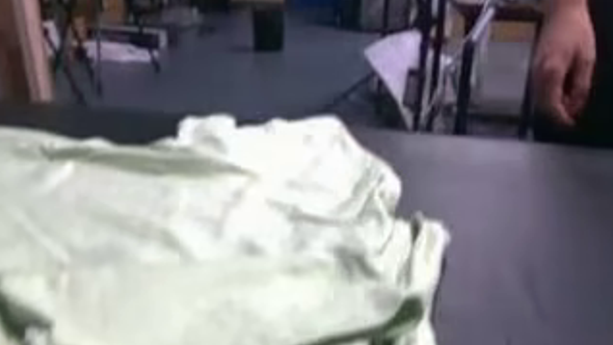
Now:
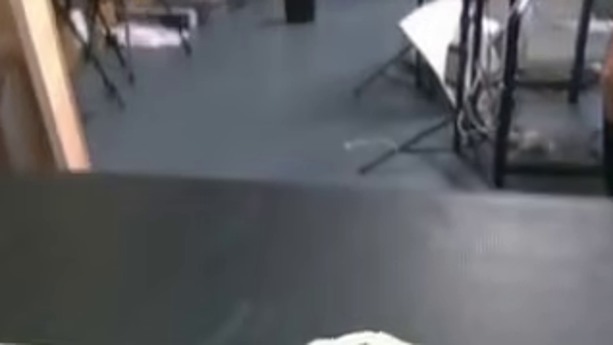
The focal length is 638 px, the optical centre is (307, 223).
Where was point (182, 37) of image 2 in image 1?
[151, 56]
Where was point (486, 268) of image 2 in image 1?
[423, 176]
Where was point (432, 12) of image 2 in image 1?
[394, 41]
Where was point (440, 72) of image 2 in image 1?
[399, 96]
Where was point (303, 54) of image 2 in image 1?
[270, 80]
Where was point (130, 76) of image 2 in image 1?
[98, 87]
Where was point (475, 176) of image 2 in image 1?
hidden
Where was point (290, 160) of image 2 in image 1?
hidden
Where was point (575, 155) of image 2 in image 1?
hidden
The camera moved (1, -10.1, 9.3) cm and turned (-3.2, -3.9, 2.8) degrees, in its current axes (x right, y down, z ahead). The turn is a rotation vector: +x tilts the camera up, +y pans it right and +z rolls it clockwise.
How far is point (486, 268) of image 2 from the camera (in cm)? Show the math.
In image 1: (423, 176)
Lens distortion: small
Corrected for the turn = (423, 176) rotated by (3.2, 3.9, -2.8) degrees = (466, 132)
Shift in y = 132 - 268 = -136 px
Pixels from centre = 132 - 223 = -91 px
Depth = (focal length * move down - pixels from centre * move ahead) / shift = (638 * (-10.1) - (-91) * 9.3) / (-136) = (-6443.8 - (-846.3)) / (-136) = -5597.5 / (-136) = 41.2 cm
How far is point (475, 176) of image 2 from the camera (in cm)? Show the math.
In image 1: hidden, so can't triangulate
Depth by eye ≈ 243.3 cm
